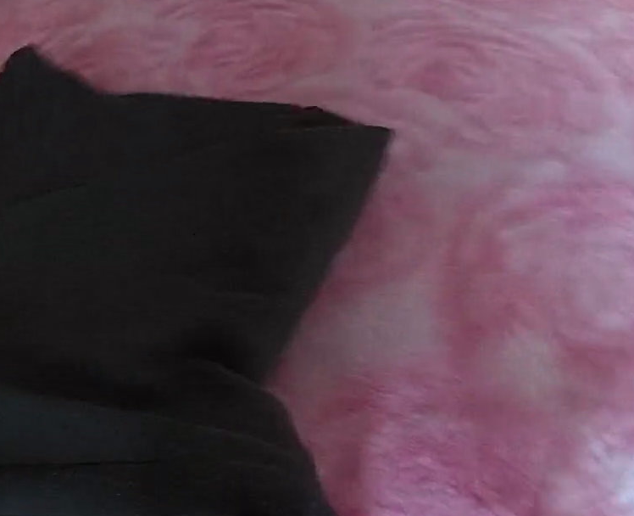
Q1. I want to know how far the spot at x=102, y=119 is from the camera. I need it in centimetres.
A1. 32.1 centimeters

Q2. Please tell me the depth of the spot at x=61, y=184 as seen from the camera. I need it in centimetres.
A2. 29.4 centimeters

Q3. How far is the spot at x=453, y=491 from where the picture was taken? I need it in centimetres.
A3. 19.2 centimeters

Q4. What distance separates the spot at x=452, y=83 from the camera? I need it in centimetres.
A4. 33.7 centimeters

